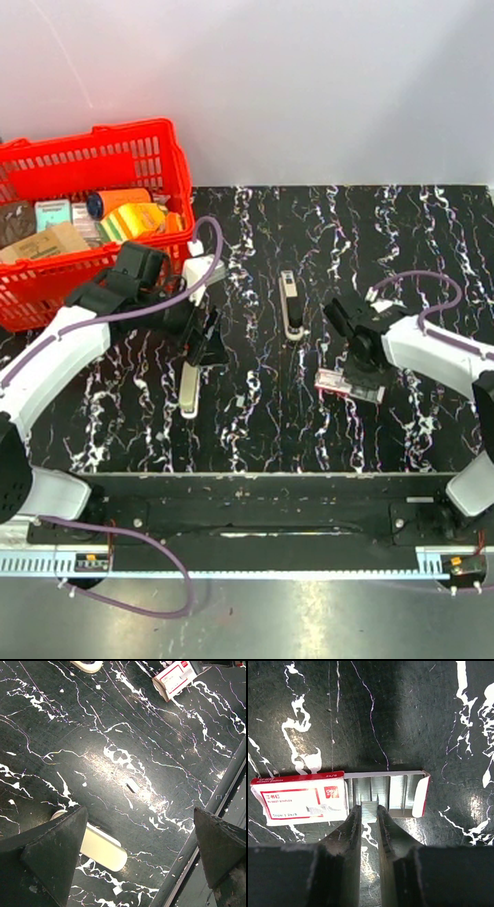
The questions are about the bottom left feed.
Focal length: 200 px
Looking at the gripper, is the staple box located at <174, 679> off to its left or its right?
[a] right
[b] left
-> [a]
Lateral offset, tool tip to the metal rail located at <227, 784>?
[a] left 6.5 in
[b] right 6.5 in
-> [b]
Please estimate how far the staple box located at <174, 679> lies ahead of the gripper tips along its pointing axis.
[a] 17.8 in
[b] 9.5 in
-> [b]
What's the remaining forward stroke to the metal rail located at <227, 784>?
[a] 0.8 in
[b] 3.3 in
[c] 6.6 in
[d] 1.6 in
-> [c]
